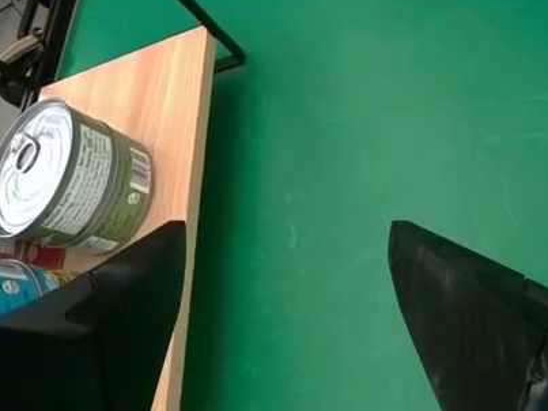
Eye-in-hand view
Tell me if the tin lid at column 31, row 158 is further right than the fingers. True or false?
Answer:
false
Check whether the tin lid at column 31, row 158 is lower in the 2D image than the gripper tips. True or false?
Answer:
false
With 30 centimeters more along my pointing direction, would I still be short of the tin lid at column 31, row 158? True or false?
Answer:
false
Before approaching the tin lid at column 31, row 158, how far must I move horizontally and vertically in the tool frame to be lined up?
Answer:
left: 13.4 centimeters, then down: 2.6 centimeters
